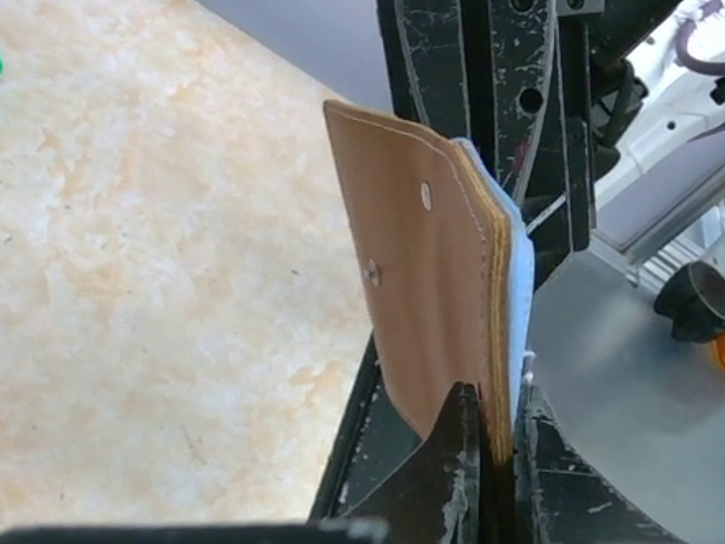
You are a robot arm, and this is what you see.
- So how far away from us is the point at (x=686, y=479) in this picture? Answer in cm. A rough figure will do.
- 74cm.
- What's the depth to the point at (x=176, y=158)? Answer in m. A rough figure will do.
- 0.68m.
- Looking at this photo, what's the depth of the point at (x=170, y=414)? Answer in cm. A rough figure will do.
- 53cm.
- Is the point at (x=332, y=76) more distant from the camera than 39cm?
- Yes.
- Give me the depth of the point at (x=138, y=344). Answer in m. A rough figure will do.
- 0.55m.
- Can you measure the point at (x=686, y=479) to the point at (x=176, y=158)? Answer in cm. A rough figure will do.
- 62cm.
